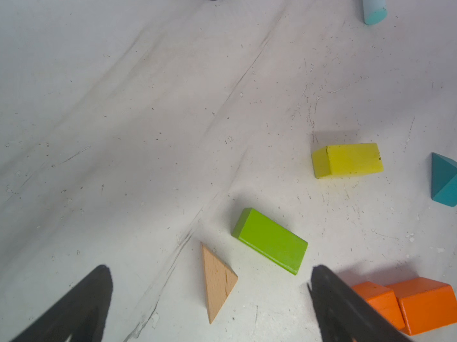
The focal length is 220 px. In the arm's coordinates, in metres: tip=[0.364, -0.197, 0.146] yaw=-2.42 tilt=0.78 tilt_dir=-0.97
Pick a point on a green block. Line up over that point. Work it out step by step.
Green block: at (256, 231)
Where the gripper would land: (201, 253)
Gap right in the image: about 0.049 m
Gap up in the image: about 0.017 m
Image right, in the arm's axes = (cos(yaw), sin(yaw)) = (cos(-2.42), sin(-2.42)) = (-0.751, -0.661)
Image up, in the arm's axes = (-sin(yaw), cos(yaw)) = (0.661, -0.751)
Move = gap right * image right + gap up * image up = 0.049 * (-0.751, -0.661) + 0.017 * (0.661, -0.751) = (-0.026, -0.045) m
Goal = tip + move = (0.364, -0.197) + (-0.026, -0.045) = (0.338, -0.242) m
Length of the move = sqrt((-0.026)^2 + (-0.045)^2) = 0.052 m
Lined up before moving (within 0.02 m)? 0.052 >= 0.02, so no
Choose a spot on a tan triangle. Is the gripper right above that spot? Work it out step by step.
Tan triangle: at (220, 277)
Where the gripper would land: (201, 253)
Gap right in the image: about 0.016 m
Gap up in the image: about -0.018 m
Image right, in the arm's axes = (cos(yaw), sin(yaw)) = (cos(-2.42), sin(-2.42)) = (-0.751, -0.661)
Image up, in the arm's axes = (-sin(yaw), cos(yaw)) = (0.661, -0.751)
Move = gap right * image right + gap up * image up = 0.016 * (-0.751, -0.661) + (-0.018) * (0.661, -0.751) = (-0.024, 0.003) m
Goal = tip + move = (0.364, -0.197) + (-0.024, 0.003) = (0.340, -0.194) m
Length of the move = sqrt((-0.024)^2 + 0.003^2) = 0.024 m
Lined up (within 0.02 m)? 0.024 >= 0.02, so no
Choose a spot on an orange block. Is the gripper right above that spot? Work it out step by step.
Orange block: at (426, 298)
Where the gripper would land: (201, 253)
Gap right in the image: about 0.212 m
Gap up in the image: about -0.040 m
Image right, in the arm's axes = (cos(yaw), sin(yaw)) = (cos(-2.42), sin(-2.42)) = (-0.751, -0.661)
Image up, in the arm's axes = (-sin(yaw), cos(yaw)) = (0.661, -0.751)
Move = gap right * image right + gap up * image up = 0.212 * (-0.751, -0.661) + (-0.040) * (0.661, -0.751) = (-0.186, -0.110) m
Goal = tip + move = (0.364, -0.197) + (-0.186, -0.110) = (0.178, -0.307) m
Length of the move = sqrt((-0.186)^2 + (-0.110)^2) = 0.216 m
Lined up (within 0.02 m)? 0.216 >= 0.02, so no
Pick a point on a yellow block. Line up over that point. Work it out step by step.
Yellow block: at (342, 160)
Where the gripper would land: (201, 253)
Gap right in the image: about 0.144 m
Gap up in the image: about 0.082 m
Image right, in the arm's axes = (cos(yaw), sin(yaw)) = (cos(-2.42), sin(-2.42)) = (-0.751, -0.661)
Image up, in the arm's axes = (-sin(yaw), cos(yaw)) = (0.661, -0.751)
Move = gap right * image right + gap up * image up = 0.144 * (-0.751, -0.661) + 0.082 * (0.661, -0.751) = (-0.054, -0.157) m
Goal = tip + move = (0.364, -0.197) + (-0.054, -0.157) = (0.310, -0.354) m
Length of the move = sqrt((-0.054)^2 + (-0.157)^2) = 0.166 m
Lined up before moving (within 0.02 m)? 0.166 >= 0.02, so no
